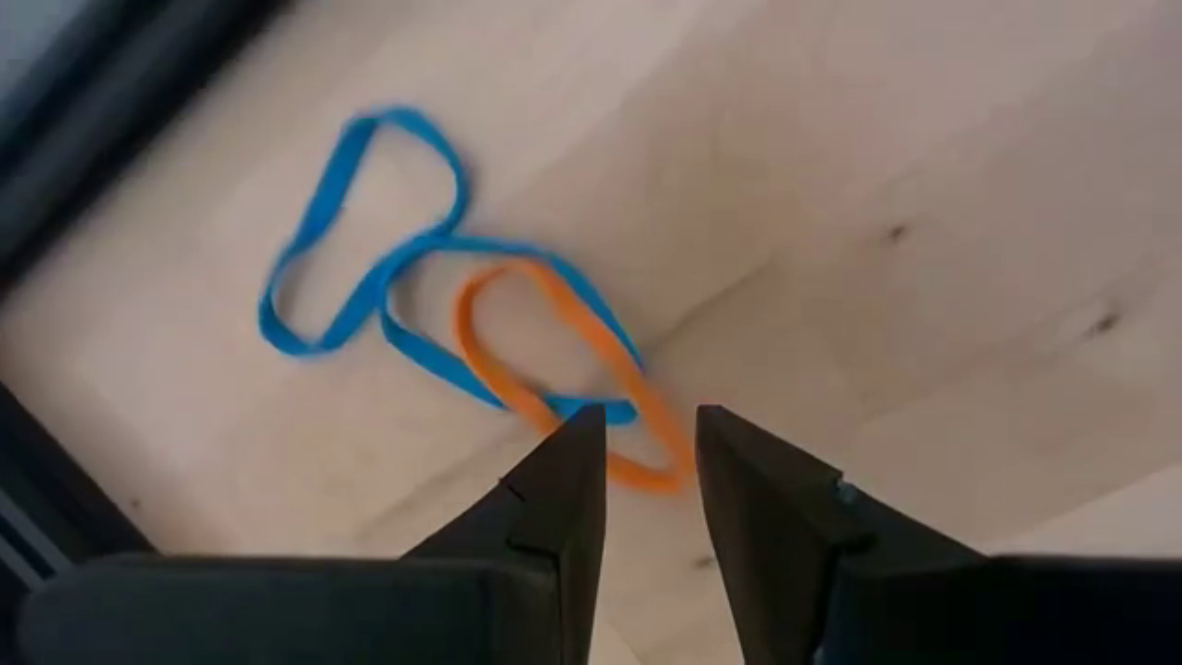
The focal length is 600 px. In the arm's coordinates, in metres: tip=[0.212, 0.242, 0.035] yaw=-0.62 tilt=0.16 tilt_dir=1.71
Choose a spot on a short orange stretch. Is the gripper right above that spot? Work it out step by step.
Short orange stretch: at (651, 479)
Going straight down, the gripper lands at: (655, 381)
Offset right in the picture ~ 0.000 m
Offset up in the picture ~ -0.026 m
Picture right, in the arm's axes = (cos(yaw), sin(yaw)) = (cos(-0.62), sin(-0.62)) = (0.814, -0.581)
Picture up, in the arm's axes = (-sin(yaw), cos(yaw)) = (0.581, 0.814)
Move = offset right * picture right + offset up * picture up = 0.000 * (0.814, -0.581) + (-0.026) * (0.581, 0.814) = (-0.015, -0.021) m
New position = tip + move = (0.212, 0.242) + (-0.015, -0.021) = (0.197, 0.221) m
Distance to move = sqrt((-0.015)**2 + (-0.021)**2) = 0.026 m
Lined up (within 0.02 m)? 0.026 >= 0.02, so no
